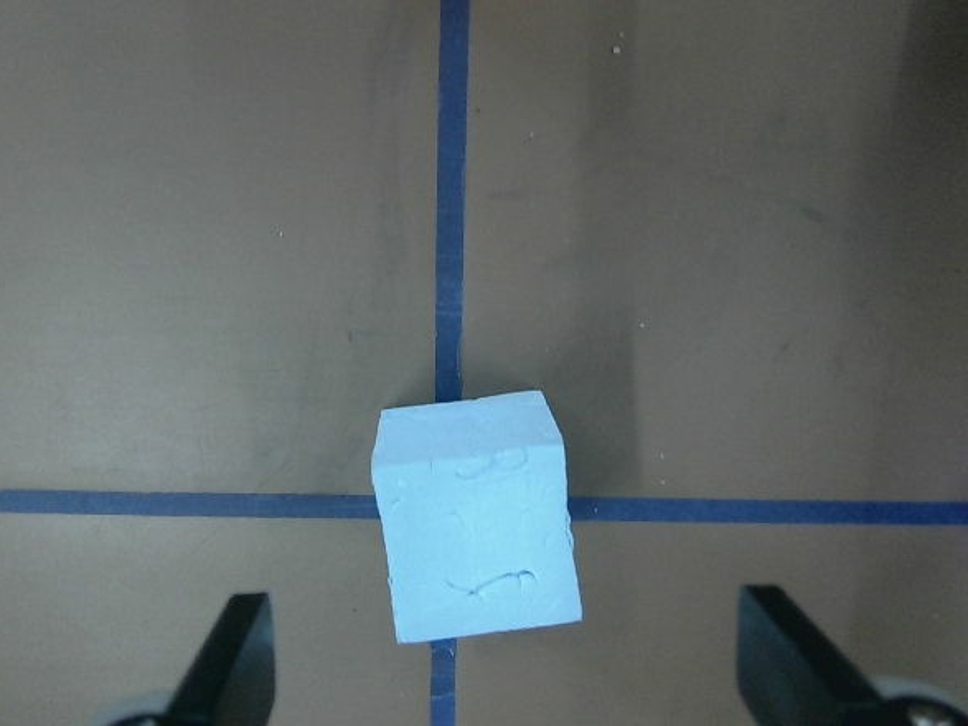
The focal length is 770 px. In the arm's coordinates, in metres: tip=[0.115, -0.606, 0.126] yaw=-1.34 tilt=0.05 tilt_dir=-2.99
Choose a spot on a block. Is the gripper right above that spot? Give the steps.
Block: at (467, 474)
Spot straight below the gripper: (484, 482)
Error right in the picture ≈ -0.005 m
Error up in the picture ≈ 0.003 m
Picture right, in the arm's axes = (cos(yaw), sin(yaw)) = (cos(-1.34), sin(-1.34)) = (0.229, -0.973)
Picture up, in the arm's axes = (-sin(yaw), cos(yaw)) = (0.973, 0.229)
Move = error right · picture right + error up · picture up = -0.005 · (0.229, -0.973) + 0.003 · (0.973, 0.229) = (0.002, 0.006) m
New position = tip + move = (0.115, -0.606) + (0.002, 0.006) = (0.117, -0.600) m
Distance to move = √(0.002² + 0.006²) = 0.006 m
Lined up (within 0.02 m)? 0.006 < 0.02, so yes
